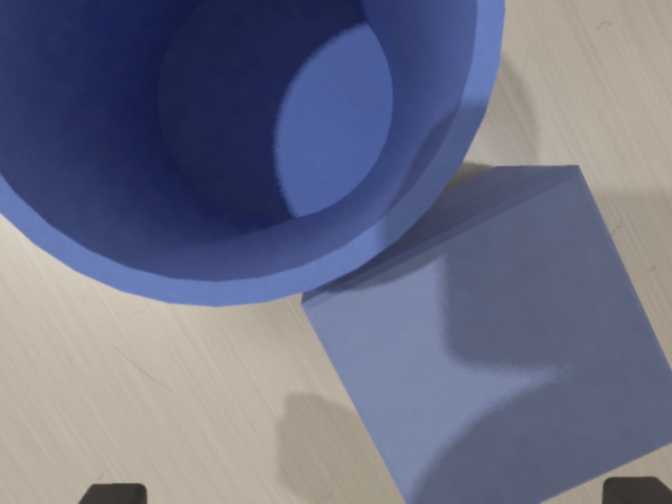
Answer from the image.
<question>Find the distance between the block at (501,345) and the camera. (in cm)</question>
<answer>approx. 10.9 cm</answer>
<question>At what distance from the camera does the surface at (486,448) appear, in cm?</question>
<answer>approx. 11.1 cm</answer>
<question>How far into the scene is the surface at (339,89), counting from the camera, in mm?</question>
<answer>approx. 151 mm</answer>
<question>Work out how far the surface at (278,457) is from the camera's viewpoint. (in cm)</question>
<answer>approx. 16.8 cm</answer>
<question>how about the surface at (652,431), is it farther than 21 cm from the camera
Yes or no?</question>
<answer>no</answer>
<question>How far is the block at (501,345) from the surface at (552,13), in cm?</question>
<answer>approx. 9.2 cm</answer>
